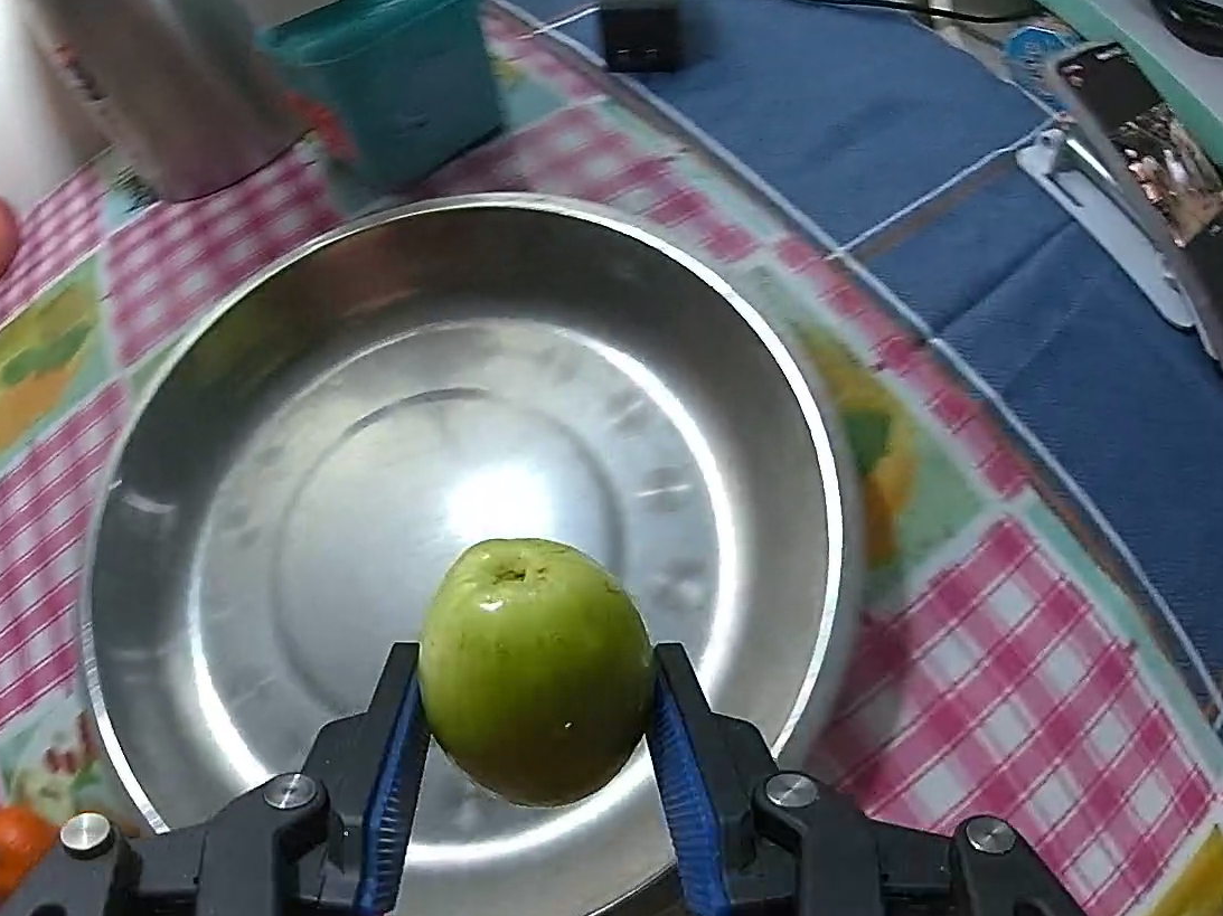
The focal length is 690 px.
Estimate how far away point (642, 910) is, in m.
0.126
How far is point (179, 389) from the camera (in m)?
0.220
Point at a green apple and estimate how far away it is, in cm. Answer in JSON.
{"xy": [536, 654], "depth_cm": 9.2}
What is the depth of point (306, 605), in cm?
20.7
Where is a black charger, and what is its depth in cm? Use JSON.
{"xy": [636, 3], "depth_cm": 25.4}
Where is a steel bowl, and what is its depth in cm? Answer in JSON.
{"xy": [443, 377], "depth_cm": 23.1}
